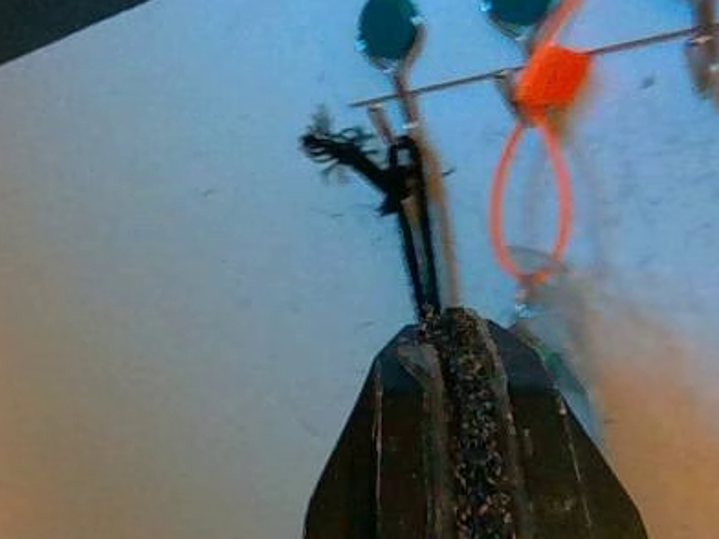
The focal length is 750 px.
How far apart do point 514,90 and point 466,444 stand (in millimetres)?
148

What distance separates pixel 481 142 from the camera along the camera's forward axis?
21.6 cm

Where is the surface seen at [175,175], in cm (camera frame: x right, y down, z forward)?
(-7.8, -4.0, 31.6)

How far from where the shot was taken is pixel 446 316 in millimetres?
103

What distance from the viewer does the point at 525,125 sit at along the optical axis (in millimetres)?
206

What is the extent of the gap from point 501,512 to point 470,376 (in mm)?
19

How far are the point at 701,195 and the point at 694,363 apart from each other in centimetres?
4.5

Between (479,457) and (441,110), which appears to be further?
(441,110)

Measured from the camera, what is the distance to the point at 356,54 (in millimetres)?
233

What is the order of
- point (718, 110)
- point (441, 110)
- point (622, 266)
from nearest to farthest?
point (718, 110) → point (622, 266) → point (441, 110)

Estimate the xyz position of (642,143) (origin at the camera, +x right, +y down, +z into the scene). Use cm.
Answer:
(7.2, -3.2, 18.7)

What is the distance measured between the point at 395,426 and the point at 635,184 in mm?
134

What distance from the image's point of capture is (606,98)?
189 millimetres

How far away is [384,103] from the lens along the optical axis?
0.232 m

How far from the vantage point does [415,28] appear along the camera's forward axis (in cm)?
21.3

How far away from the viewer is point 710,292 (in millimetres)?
186

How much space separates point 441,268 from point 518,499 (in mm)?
162

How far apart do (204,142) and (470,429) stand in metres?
0.240

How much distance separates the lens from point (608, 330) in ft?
0.670

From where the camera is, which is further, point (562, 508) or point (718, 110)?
point (718, 110)

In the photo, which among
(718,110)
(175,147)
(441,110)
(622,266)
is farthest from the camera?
(175,147)

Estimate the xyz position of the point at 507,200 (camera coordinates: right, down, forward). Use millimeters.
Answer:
(43, -20, 215)
